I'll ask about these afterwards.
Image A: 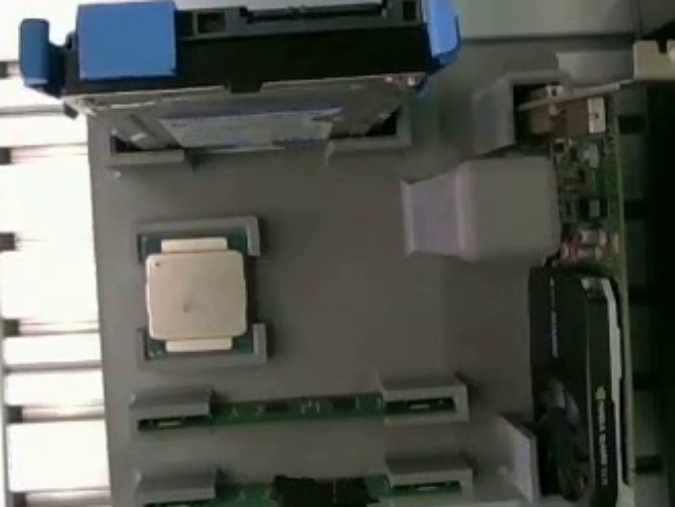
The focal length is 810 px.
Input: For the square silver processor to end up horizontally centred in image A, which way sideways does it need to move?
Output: Right.
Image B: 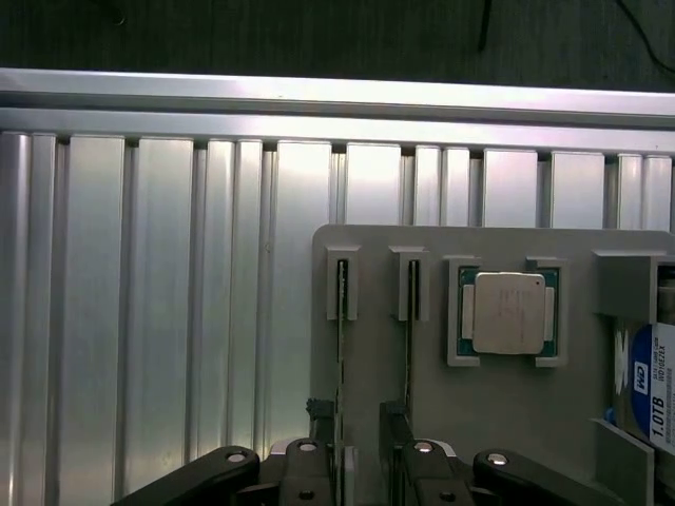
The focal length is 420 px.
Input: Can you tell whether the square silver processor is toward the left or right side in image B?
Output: Right.
